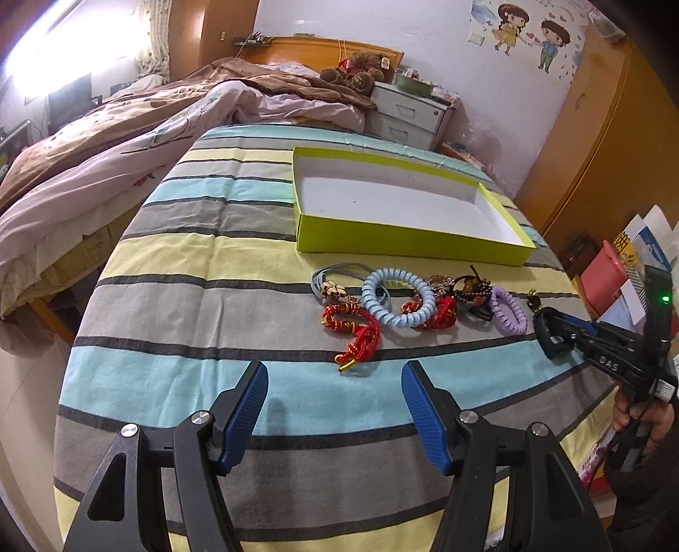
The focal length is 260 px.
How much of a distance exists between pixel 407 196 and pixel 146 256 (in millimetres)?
288

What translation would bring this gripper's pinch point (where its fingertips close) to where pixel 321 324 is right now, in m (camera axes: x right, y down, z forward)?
(-0.009, -0.017, 0.037)

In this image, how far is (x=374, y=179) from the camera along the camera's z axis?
30.9cm

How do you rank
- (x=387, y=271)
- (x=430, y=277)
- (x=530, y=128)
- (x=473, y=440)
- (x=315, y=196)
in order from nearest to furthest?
(x=473, y=440)
(x=387, y=271)
(x=430, y=277)
(x=315, y=196)
(x=530, y=128)

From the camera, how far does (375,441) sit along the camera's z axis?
126 mm

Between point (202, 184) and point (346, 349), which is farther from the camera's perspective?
point (202, 184)

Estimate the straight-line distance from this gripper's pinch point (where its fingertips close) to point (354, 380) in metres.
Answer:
0.024

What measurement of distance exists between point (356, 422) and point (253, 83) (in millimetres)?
1081

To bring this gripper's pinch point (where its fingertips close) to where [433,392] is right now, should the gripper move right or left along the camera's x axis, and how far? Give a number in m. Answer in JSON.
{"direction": "right", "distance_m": 0.037}

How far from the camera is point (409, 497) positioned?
10.7 cm

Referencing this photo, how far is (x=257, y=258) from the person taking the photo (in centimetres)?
18.8

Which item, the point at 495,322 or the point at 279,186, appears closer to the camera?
the point at 495,322

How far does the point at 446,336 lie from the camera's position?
181mm

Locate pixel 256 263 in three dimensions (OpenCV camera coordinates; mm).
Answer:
(-59, -25, 186)

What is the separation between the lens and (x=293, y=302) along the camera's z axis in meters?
0.173

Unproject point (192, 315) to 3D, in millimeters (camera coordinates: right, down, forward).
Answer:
(-92, 11, 147)

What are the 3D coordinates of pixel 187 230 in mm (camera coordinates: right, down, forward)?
(-124, -56, 187)

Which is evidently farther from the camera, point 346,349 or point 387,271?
point 387,271

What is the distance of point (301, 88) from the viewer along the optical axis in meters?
0.950

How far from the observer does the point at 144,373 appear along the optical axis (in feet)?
0.379

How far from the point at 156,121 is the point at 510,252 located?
0.968 metres

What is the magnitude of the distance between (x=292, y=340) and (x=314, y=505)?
3.81 inches

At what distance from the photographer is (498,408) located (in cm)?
14.8

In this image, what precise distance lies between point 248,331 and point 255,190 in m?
0.164

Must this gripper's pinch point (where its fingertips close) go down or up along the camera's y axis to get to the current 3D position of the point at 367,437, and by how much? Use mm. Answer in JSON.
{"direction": "down", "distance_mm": 42}

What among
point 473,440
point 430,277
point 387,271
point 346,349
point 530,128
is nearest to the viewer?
point 473,440

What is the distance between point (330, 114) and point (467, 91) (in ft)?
3.264
